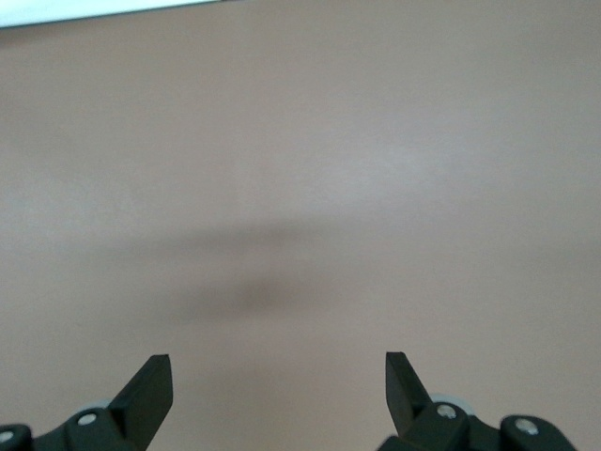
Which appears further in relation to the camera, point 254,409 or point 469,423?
point 254,409

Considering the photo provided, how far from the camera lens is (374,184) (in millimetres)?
513

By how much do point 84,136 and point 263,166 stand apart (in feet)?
0.880

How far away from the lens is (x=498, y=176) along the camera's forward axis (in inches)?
19.77

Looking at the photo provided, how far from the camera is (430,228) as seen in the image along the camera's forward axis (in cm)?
51.0

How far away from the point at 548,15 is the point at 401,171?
282 millimetres

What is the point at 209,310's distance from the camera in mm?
532

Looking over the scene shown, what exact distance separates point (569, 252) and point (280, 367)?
0.439 metres

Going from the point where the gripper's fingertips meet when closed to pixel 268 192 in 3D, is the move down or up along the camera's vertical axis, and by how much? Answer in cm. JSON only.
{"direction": "up", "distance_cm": 11.0}

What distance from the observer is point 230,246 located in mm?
526

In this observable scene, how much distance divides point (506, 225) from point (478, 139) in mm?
127

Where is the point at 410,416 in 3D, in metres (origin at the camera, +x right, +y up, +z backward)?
(0.034, -0.060, -0.114)

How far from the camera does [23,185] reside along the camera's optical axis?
0.532 m

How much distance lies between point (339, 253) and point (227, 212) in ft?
0.560

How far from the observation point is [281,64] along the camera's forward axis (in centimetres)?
51.1

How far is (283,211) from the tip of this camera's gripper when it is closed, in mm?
367

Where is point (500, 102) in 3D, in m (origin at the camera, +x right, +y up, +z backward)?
(0.273, 0.171, -0.496)

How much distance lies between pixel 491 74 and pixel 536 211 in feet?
0.654

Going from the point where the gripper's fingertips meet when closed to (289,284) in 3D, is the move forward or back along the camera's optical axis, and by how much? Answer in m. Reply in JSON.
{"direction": "forward", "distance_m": 0.362}

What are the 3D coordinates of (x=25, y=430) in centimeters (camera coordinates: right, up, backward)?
(-7.6, -5.6, -10.0)

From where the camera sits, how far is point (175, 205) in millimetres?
527

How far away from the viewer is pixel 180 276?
53.1 centimetres

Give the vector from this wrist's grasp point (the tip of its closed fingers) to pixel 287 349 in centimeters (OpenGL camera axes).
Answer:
(-1.1, -11.9, -36.7)

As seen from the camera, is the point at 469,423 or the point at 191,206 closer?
the point at 469,423

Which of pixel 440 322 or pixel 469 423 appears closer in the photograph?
pixel 469 423
